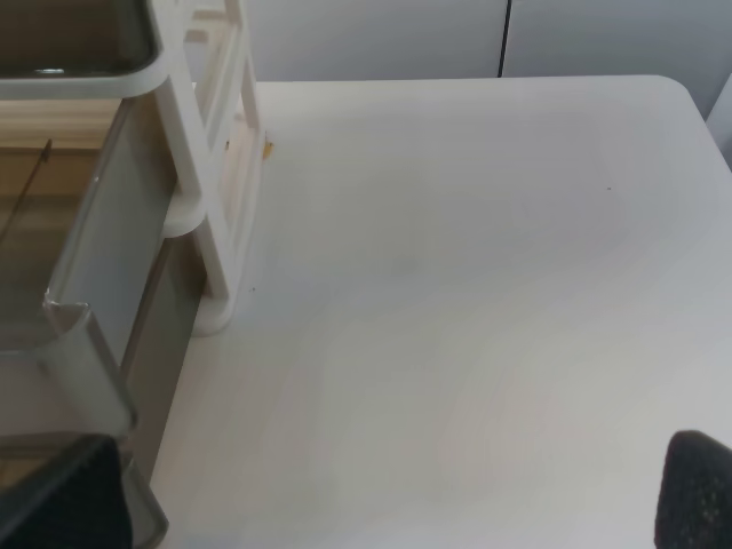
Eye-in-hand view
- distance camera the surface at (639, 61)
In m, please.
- 0.702 metres.
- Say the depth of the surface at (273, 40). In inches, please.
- 27.1 inches.
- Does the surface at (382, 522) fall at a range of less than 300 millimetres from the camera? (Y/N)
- N.
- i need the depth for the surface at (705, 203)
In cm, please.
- 52.7 centimetres.
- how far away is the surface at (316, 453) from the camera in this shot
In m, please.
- 0.395 metres.
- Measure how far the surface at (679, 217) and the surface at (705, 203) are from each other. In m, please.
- 0.028 metres.
